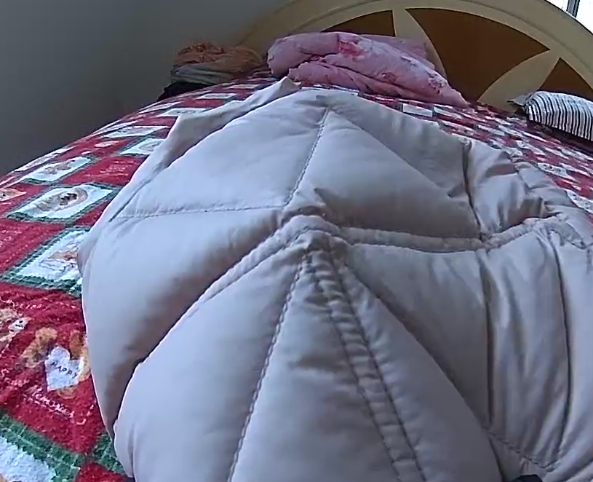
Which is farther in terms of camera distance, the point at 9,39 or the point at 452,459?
the point at 9,39

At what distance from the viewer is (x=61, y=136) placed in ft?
5.068

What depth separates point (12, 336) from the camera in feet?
0.743

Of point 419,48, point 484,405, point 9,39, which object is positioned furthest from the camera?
point 419,48

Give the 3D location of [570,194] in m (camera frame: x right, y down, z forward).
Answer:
(0.460, -0.106, 0.666)

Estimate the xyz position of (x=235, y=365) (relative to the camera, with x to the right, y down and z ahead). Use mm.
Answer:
(-13, 25, 88)

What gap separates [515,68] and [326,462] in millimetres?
1838

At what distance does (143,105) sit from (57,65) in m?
0.551

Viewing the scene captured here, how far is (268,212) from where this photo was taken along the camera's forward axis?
4.39 inches

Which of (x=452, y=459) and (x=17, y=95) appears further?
(x=17, y=95)

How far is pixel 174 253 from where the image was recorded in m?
0.114

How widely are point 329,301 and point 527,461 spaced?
0.230ft

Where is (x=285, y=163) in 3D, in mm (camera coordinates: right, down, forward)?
(-3, -23, 133)

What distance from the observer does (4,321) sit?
237 mm

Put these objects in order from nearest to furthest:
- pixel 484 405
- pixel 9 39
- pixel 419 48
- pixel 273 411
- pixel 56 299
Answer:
pixel 273 411 < pixel 484 405 < pixel 56 299 < pixel 9 39 < pixel 419 48

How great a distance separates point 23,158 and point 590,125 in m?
1.900

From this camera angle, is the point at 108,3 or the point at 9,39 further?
the point at 108,3

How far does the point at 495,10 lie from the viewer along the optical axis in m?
1.458

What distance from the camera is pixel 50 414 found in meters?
0.180

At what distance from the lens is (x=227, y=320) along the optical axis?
94mm

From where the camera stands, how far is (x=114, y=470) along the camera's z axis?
0.158 m

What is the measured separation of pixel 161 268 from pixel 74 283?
20.6cm

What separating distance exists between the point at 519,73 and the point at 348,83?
786 millimetres
